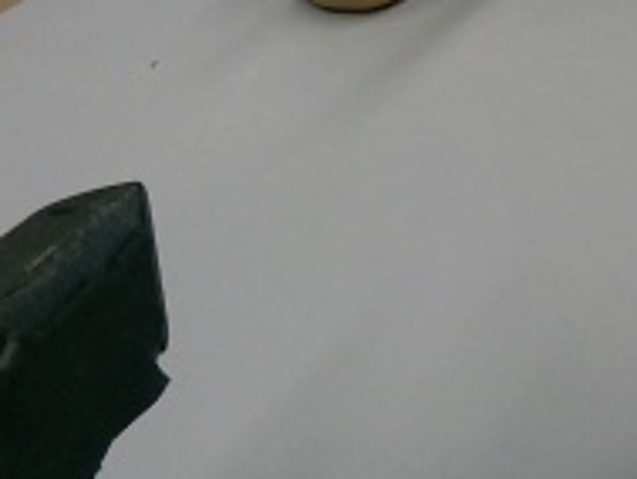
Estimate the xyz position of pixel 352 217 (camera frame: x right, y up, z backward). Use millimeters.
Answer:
(10, 6, -211)

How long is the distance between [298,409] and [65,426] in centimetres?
9.3

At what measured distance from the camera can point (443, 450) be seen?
0.149 metres

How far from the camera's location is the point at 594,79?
8.67 inches

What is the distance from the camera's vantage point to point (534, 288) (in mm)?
171

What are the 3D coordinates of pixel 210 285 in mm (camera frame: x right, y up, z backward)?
(-29, -13, -210)

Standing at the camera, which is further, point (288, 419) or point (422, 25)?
point (422, 25)

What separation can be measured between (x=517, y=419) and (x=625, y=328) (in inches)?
1.28

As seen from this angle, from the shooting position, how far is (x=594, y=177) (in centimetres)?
19.0

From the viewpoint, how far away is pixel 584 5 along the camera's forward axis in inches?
9.90

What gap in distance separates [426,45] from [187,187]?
0.099m

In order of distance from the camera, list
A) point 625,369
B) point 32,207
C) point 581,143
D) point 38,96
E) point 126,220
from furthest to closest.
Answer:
point 38,96 > point 32,207 > point 581,143 > point 625,369 > point 126,220

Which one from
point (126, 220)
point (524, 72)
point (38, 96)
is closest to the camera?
point (126, 220)

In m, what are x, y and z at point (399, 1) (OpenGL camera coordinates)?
(0.033, 0.096, -0.294)

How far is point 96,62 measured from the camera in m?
0.339

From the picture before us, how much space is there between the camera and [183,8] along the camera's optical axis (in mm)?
353

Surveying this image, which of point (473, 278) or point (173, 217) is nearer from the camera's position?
point (473, 278)

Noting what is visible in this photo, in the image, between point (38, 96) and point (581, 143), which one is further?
point (38, 96)

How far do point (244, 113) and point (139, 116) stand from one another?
4.7 centimetres

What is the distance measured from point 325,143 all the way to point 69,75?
0.497 feet

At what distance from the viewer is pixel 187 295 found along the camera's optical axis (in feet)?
0.691

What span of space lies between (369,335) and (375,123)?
0.088 m

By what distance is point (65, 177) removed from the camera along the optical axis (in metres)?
0.276
